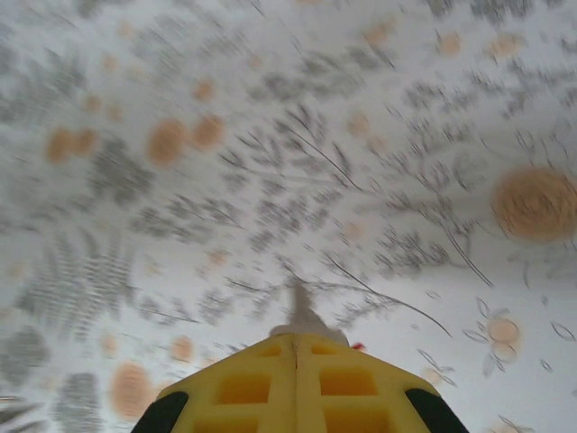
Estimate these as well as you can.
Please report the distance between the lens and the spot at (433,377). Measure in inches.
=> Approximately 7.1 inches.
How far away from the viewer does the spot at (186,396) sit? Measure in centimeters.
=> Roughly 6.2 centimeters.
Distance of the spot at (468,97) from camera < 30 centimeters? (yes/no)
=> yes
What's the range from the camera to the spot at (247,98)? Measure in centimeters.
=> It's roughly 26.4 centimeters from the lens.
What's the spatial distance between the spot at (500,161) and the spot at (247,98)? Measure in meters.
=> Looks like 0.174 meters.
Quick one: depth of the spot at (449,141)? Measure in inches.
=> Somewhere near 7.8 inches.
